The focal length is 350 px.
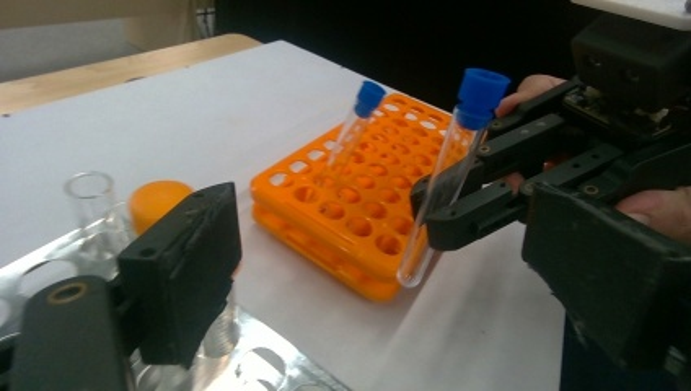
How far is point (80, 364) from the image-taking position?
5.1cm

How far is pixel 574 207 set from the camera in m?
0.076

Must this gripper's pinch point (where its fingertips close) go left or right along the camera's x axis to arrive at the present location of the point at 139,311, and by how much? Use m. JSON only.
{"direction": "left", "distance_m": 0.051}

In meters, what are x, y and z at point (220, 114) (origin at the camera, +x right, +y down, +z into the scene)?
(-0.137, -0.089, 0.393)

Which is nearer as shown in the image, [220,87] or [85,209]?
[85,209]

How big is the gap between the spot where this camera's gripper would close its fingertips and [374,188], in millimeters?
158

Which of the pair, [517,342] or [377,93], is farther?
[517,342]

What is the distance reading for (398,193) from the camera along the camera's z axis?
0.887 feet

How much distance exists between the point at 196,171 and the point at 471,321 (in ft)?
0.846

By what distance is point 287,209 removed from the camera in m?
0.236

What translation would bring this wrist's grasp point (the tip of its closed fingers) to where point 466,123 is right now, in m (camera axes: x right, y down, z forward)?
(0.036, -0.034, 0.020)

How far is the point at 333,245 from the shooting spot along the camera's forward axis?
0.225m

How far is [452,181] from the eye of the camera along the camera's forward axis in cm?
14.9

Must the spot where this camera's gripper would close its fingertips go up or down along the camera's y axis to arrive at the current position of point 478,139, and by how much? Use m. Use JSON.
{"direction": "up", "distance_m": 0.028}

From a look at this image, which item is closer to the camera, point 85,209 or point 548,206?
point 548,206

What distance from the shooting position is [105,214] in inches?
5.44

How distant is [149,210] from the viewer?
0.110m

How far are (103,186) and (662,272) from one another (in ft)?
0.545

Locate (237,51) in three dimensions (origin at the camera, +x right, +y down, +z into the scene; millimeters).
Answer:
(-174, -235, 575)

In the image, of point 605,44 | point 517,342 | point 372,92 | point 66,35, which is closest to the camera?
point 605,44

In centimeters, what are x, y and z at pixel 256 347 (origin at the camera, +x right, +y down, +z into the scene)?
(-3.4, 6.0, 13.8)

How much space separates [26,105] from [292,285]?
14.10 inches

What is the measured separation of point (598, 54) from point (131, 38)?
2241mm

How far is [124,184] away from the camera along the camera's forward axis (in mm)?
285

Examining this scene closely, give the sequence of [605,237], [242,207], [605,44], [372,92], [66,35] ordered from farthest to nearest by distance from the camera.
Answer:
[66,35] > [242,207] > [372,92] > [605,44] > [605,237]

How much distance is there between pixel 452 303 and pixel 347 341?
88 mm

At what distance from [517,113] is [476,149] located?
3.07 inches
